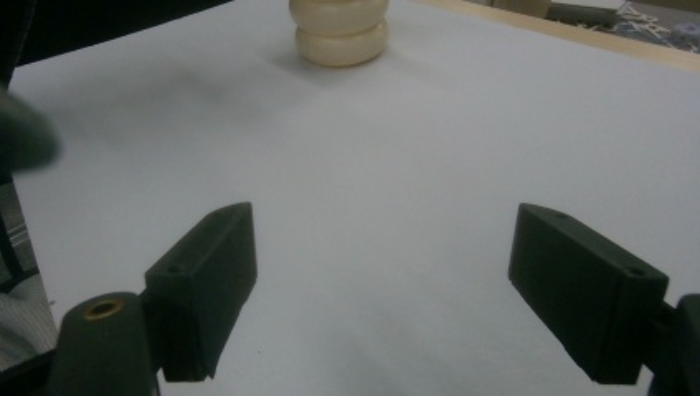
Input: Please report the distance between the lens and the surface at (494, 208).
1. 11.8 centimeters
2. 23.0 centimeters
Output: 2
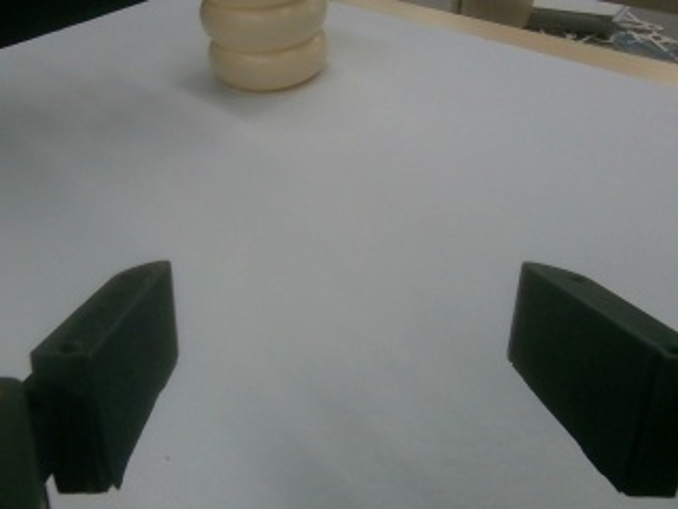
Input: Please report the distance between the lens and the surface at (376, 121).
1. 34.1 centimeters
2. 147.4 centimeters
3. 90.5 centimeters
4. 55.5 centimeters
Output: 1
